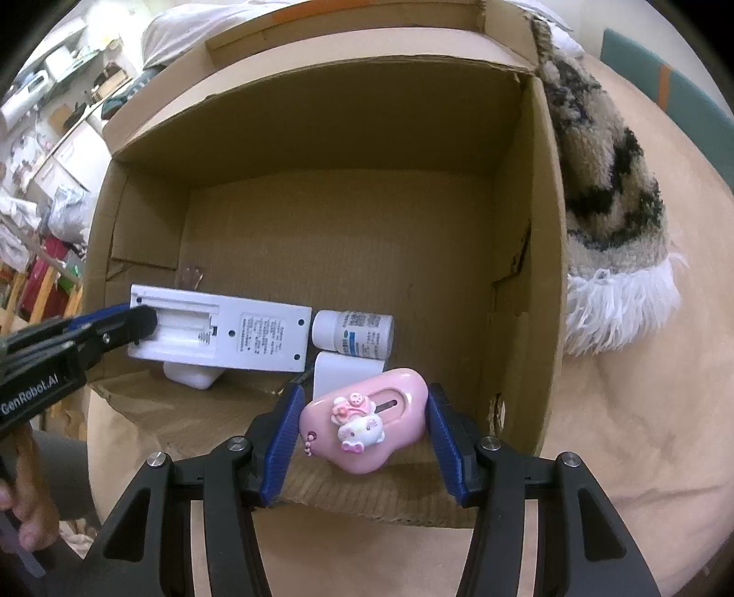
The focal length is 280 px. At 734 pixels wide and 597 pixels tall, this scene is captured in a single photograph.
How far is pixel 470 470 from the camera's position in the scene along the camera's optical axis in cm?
6.8

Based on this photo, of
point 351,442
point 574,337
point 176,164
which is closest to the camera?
point 351,442

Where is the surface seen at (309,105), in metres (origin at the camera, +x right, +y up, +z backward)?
(-0.028, 0.109, -0.112)

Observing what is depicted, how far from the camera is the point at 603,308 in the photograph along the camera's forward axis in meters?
0.12

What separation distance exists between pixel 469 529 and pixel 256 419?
0.504ft

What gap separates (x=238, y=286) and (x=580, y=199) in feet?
0.93

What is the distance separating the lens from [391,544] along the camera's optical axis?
142 millimetres

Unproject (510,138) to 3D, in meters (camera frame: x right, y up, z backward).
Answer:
(0.078, 0.096, -0.113)

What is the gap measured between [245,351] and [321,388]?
0.05 m

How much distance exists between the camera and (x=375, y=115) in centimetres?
11.9

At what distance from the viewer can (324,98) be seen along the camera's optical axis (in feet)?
0.35

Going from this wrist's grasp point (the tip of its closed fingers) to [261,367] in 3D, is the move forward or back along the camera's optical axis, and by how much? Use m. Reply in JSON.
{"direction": "forward", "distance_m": 0.036}

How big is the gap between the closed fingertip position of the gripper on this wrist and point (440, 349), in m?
0.07

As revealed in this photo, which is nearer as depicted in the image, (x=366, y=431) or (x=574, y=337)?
(x=366, y=431)

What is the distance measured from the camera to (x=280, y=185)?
0.20m

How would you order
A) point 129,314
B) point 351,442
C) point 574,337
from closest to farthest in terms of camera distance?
point 351,442 → point 129,314 → point 574,337

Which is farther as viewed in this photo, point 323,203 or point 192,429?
point 323,203

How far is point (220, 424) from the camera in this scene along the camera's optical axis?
142mm

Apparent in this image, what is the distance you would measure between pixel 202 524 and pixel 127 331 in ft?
0.55

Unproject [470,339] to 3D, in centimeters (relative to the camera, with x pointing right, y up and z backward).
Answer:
(6.7, -1.3, -17.0)

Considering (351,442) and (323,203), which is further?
(323,203)

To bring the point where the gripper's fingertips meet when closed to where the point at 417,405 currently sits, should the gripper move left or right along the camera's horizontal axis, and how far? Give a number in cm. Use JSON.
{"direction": "right", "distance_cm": 2.0}

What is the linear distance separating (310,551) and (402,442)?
131 millimetres

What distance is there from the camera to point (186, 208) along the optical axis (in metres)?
0.22

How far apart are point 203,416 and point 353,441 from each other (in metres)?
0.11

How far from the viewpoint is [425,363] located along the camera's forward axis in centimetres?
17.7

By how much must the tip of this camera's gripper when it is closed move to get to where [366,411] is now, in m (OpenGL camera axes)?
(-0.001, 0.002, 0.027)
